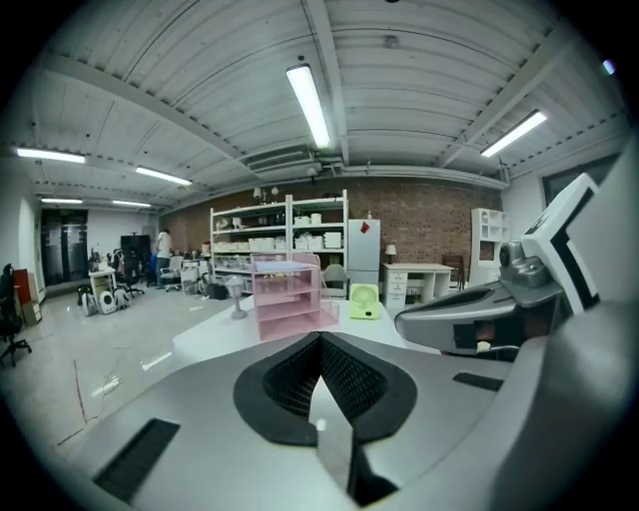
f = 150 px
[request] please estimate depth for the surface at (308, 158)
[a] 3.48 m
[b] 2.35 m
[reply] [b] 2.35 m
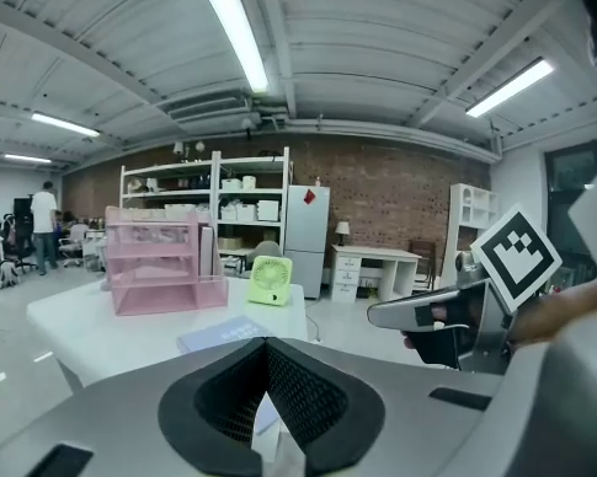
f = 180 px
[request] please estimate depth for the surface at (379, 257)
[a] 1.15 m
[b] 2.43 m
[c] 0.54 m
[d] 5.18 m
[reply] [b] 2.43 m
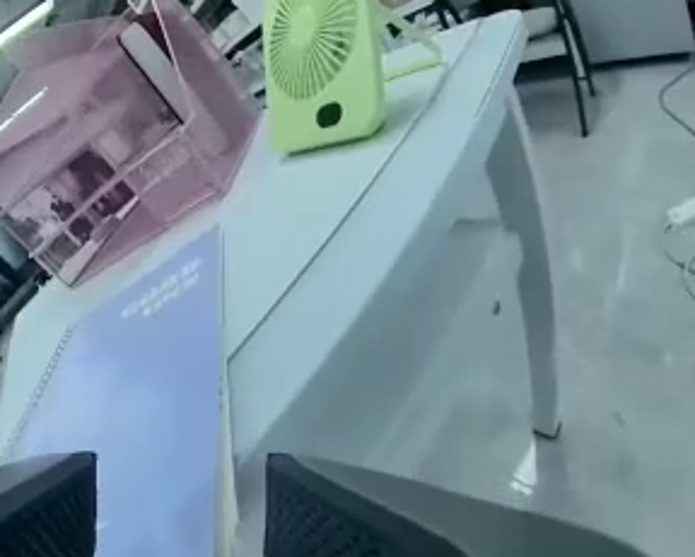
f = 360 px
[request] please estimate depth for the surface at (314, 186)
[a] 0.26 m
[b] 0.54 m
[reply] [a] 0.26 m
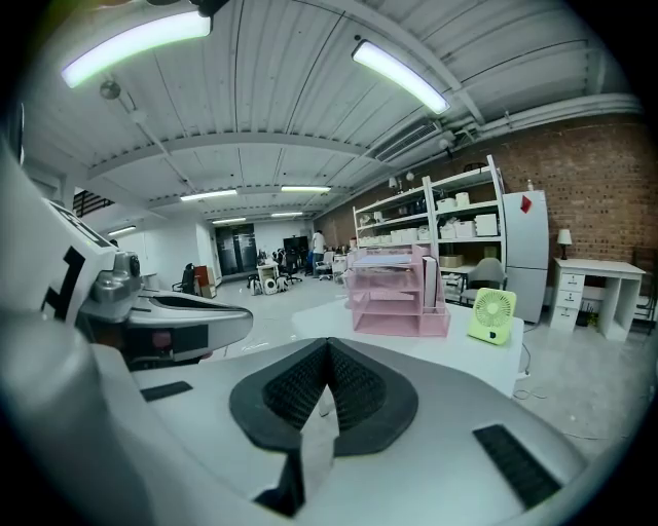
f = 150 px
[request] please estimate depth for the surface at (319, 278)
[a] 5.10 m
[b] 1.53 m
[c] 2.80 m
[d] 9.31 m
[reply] [a] 5.10 m
